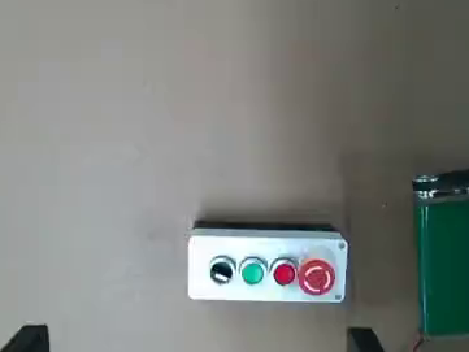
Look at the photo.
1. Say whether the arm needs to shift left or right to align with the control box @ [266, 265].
right
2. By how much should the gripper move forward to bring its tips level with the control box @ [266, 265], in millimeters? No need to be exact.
about 373 millimetres
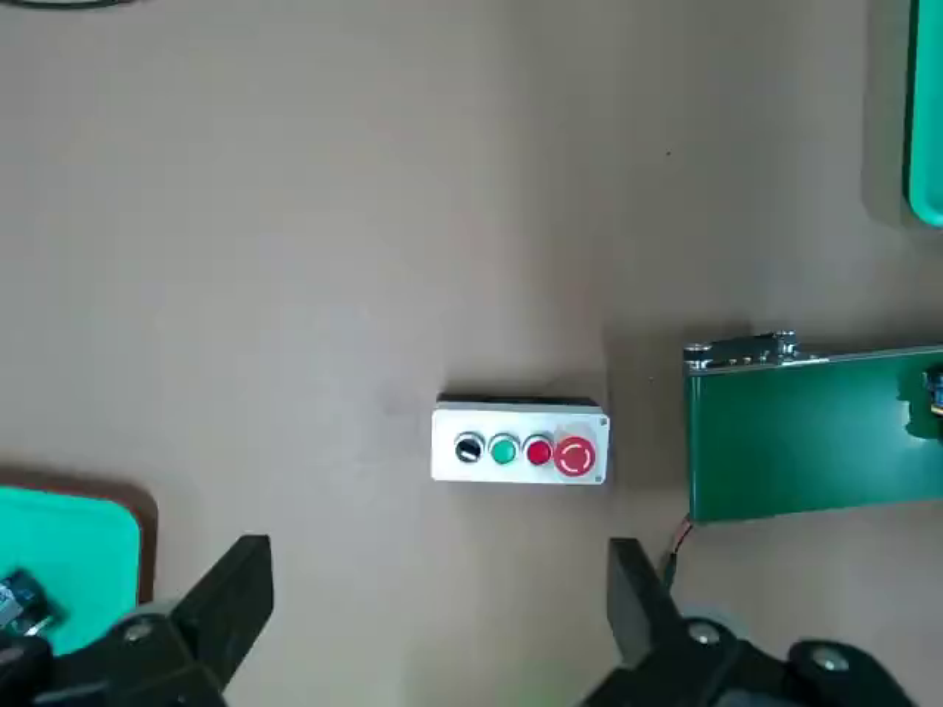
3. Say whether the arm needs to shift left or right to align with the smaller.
right
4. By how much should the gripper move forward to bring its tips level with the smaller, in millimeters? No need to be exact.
about 378 millimetres
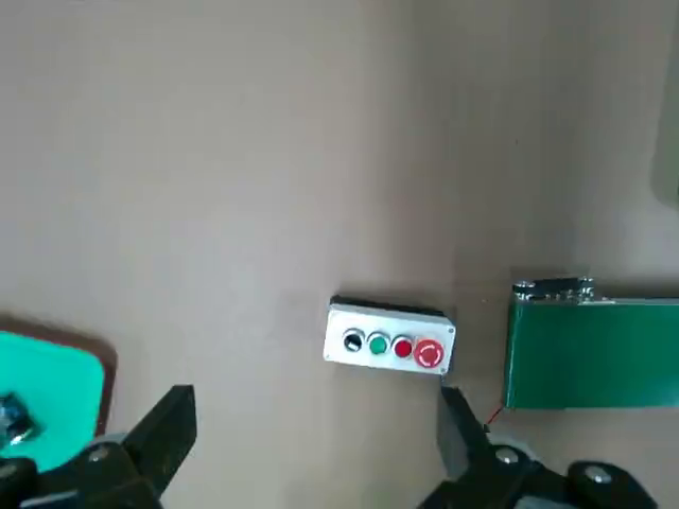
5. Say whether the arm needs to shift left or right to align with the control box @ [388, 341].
right
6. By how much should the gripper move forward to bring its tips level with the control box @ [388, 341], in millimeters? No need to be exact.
about 374 millimetres
